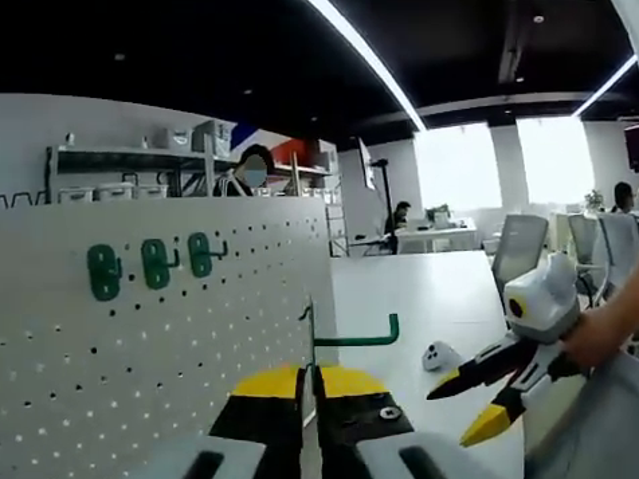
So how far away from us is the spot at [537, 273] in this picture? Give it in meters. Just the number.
0.222
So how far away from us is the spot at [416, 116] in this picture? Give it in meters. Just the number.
4.270
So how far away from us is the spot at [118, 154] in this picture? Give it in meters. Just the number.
1.872
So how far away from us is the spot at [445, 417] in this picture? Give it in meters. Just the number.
0.366
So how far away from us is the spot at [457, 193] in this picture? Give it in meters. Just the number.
5.075
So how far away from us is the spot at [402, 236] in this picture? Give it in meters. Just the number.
3.451
